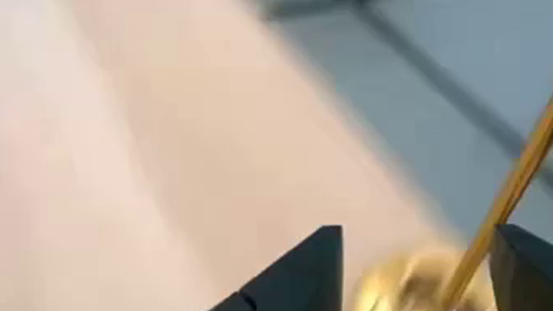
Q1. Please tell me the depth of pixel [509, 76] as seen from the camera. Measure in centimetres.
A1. Depth: 199 centimetres.

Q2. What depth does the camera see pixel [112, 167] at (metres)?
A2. Around 0.25 metres.

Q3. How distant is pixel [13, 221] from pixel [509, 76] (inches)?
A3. About 82 inches.

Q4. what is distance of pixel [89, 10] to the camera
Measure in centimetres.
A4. About 33 centimetres.

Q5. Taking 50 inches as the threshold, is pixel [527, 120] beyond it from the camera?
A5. Yes

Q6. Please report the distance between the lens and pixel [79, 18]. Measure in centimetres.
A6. About 32 centimetres from the camera.

